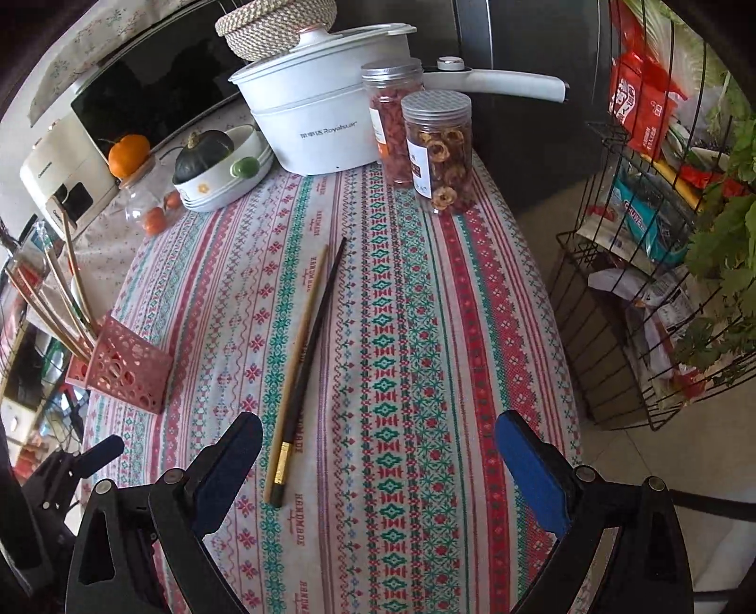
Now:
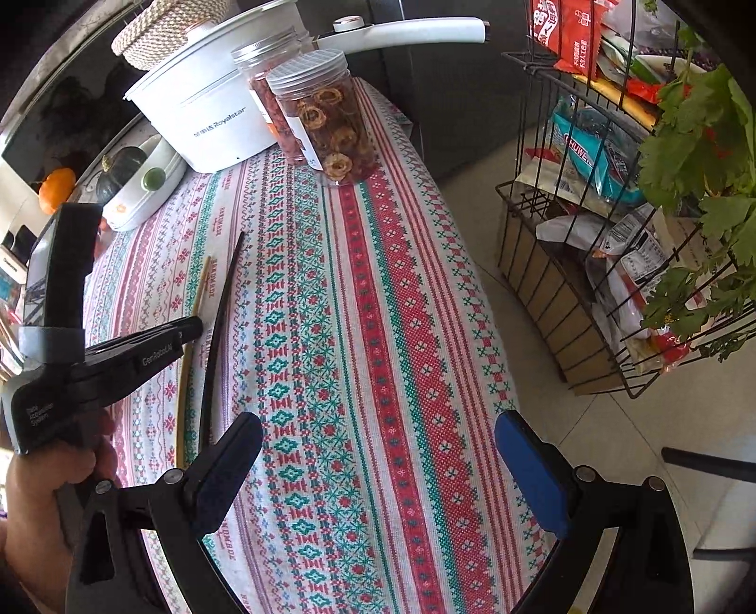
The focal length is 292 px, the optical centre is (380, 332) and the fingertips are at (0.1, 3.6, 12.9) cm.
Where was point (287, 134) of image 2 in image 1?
[397, 157]
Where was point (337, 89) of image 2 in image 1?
[460, 132]
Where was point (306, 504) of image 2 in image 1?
[399, 489]
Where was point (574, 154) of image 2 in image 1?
[631, 219]
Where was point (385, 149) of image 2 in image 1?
[479, 189]
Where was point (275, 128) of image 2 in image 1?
[386, 149]
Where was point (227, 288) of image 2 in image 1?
[329, 286]
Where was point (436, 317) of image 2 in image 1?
[525, 338]
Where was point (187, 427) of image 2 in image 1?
[271, 411]
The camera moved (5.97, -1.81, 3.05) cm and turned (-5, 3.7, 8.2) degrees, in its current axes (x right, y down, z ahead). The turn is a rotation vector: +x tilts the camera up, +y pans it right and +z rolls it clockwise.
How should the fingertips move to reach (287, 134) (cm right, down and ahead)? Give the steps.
In image 1: (397, 157)
Lens distortion: too large to triangulate
Depth by eye ≈ 21.7 cm
Right of the camera ≈ -8.6 cm
Down from the camera ≈ -18.6 cm
From the fingertips = (right, down, depth) - fingertips = (-8.6, -18.6, 21.7) - (0.1, 3.6, 12.9) = (-8.7, -22.2, 8.8) cm
Would the fingertips close on that exact spot? no
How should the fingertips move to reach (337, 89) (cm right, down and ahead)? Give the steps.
In image 1: (460, 132)
Lens distortion: too large to triangulate
Depth by eye ≈ 14.7 cm
Right of the camera ≈ -3.0 cm
Down from the camera ≈ -16.7 cm
From the fingertips = (right, down, depth) - fingertips = (-3.0, -16.7, 14.7) - (0.1, 3.6, 12.9) = (-3.1, -20.3, 1.8) cm
Would the fingertips close on that exact spot? no
